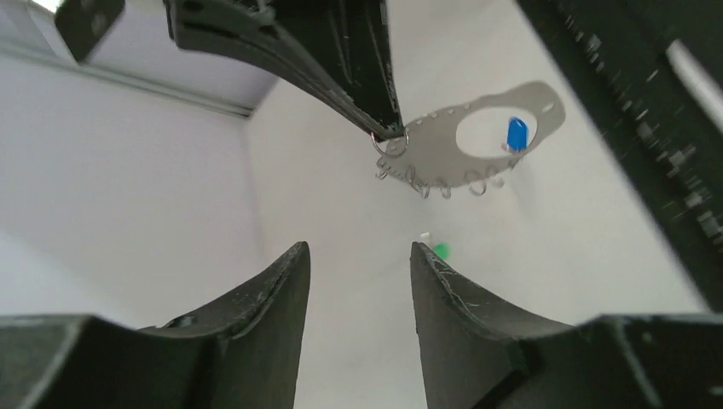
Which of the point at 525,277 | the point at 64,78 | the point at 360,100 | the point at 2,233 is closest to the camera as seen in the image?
the point at 360,100

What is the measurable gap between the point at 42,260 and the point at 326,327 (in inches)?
19.25

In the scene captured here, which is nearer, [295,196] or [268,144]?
[295,196]

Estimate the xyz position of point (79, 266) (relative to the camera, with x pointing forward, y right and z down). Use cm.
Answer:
(62.9, -49.2, 10.5)

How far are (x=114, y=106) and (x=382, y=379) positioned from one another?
0.796 meters

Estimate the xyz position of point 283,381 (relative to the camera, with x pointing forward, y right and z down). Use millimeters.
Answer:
(101, -22, 48)

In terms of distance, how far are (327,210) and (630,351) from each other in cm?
69.0

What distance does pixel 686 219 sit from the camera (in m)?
0.335

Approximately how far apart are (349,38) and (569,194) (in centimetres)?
33.4

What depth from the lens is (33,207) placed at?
0.624 m

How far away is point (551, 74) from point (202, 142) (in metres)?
0.791

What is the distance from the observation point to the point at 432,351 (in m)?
0.101

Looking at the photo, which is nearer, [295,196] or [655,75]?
[655,75]

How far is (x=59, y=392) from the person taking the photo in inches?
1.26

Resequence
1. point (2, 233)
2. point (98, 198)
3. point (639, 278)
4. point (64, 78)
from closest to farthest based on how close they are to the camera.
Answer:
point (639, 278) < point (2, 233) < point (98, 198) < point (64, 78)

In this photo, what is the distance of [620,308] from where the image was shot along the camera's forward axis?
36.3cm

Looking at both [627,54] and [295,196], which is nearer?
[627,54]

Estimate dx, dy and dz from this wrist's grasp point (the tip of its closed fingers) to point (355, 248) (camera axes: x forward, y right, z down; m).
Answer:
(0.499, -0.012, 0.057)

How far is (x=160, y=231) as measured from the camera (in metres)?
0.748

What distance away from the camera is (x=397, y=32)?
621 millimetres

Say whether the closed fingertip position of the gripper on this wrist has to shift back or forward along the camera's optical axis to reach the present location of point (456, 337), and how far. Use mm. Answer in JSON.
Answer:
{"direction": "back", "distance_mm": 73}

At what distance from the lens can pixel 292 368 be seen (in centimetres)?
11.2

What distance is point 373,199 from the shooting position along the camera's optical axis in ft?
2.062

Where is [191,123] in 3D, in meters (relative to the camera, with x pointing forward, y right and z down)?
(0.918, -0.433, -0.206)

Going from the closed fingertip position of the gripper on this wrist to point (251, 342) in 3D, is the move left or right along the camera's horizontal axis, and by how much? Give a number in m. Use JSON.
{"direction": "left", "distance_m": 0.021}

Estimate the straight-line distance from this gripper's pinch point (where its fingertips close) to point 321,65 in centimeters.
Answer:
9.2

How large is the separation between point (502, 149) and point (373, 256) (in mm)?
270
